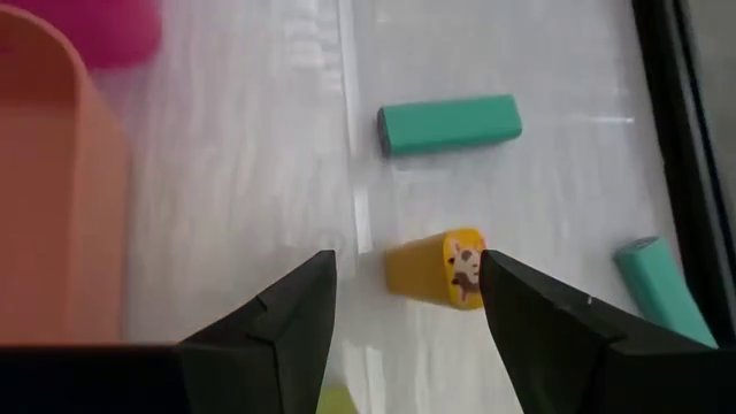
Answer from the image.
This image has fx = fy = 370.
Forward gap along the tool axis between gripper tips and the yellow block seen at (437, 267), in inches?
0.7in.
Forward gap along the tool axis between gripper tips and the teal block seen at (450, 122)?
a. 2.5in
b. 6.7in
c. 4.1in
c
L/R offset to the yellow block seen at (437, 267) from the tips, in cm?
1.3cm to the right.
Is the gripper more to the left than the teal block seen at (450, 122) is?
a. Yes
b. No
a
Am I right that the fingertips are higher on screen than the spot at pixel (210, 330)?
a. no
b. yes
b
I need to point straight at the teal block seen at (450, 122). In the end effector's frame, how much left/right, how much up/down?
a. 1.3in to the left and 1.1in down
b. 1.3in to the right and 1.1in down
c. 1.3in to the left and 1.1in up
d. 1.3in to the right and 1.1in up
d
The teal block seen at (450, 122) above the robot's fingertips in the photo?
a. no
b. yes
b
